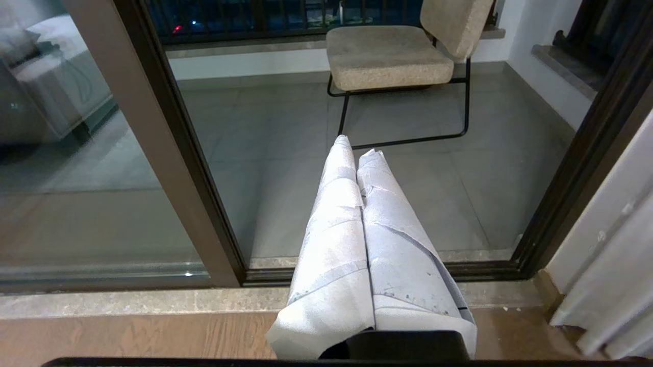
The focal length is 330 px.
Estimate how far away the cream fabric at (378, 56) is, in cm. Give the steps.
True span ≈ 52.3 cm
Edges: (328, 60), (440, 52)
Span in pixels = √((440 - 328)² + (60 - 52)²) = 112 px
Distance = focal length × true span / span in pixels = 330 × 52.3 / 112 = 154.1 cm
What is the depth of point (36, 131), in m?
1.50
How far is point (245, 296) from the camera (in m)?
1.08
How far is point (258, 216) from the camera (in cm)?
140.4
